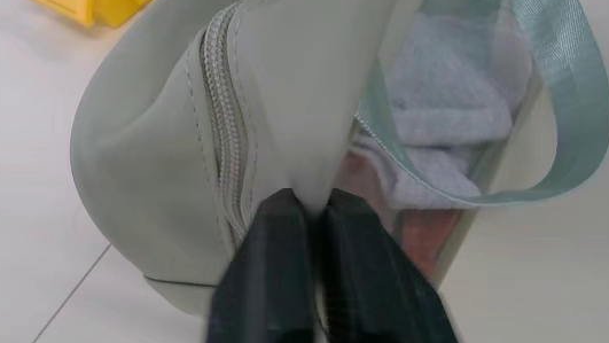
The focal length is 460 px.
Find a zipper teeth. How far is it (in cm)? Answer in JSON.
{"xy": [227, 123], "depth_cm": 10.7}
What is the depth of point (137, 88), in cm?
12.6
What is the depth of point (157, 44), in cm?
13.2
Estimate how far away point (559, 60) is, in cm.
19.3
